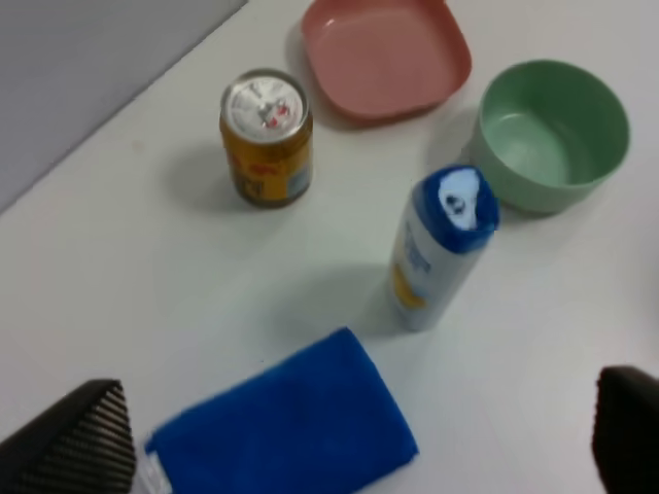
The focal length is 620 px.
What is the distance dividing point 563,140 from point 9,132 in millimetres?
427

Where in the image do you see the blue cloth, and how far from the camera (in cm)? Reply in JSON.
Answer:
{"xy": [289, 422], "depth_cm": 38.5}

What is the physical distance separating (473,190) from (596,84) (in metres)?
0.228

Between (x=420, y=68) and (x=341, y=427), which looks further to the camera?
(x=420, y=68)

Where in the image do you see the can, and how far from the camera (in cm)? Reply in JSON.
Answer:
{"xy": [266, 139], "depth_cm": 40.6}

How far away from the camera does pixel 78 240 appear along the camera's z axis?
1.553 feet

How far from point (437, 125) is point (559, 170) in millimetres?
108

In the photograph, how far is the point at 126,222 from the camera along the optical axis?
482 millimetres

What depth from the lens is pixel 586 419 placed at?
17.25 inches

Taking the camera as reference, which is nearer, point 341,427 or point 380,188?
point 341,427

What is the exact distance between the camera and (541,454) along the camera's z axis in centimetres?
42.6

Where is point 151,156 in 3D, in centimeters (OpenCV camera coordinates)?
(-14.9, -7.6, 51.0)

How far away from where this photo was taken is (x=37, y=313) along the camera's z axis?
17.55 inches

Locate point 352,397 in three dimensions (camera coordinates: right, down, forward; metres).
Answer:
(0.011, 0.093, 0.392)

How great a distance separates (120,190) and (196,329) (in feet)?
0.435

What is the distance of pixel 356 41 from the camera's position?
0.580 m

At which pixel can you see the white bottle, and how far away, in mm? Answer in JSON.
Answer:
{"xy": [442, 252], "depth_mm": 330}

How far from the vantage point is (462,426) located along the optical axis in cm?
43.1

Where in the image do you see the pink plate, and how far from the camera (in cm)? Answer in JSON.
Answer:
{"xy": [386, 54], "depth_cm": 57.6}

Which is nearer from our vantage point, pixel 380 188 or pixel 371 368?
pixel 371 368

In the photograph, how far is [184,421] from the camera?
1.261 ft
